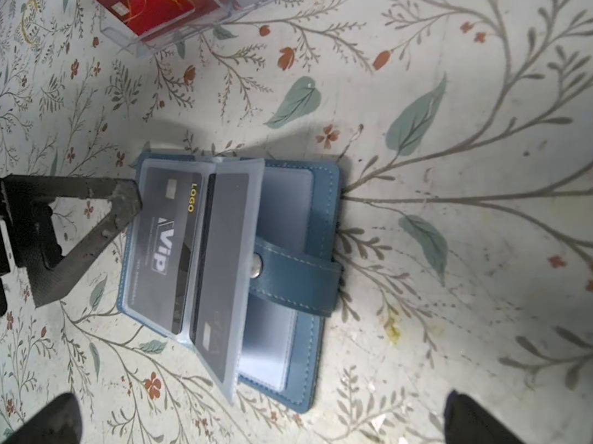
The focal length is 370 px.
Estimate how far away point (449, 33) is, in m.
0.144
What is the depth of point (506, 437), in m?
0.077
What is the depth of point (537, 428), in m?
0.115
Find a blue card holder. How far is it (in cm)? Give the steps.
Location: (292, 289)
Endpoints: (251, 279), (337, 290)
Size in pixels = sqrt((337 - 251)^2 + (290 - 279)^2) = 87 px
Real size: about 3.6 cm
Depth = focal length * real size / size in pixels = 370 * 3.6 / 87 = 15.3 cm
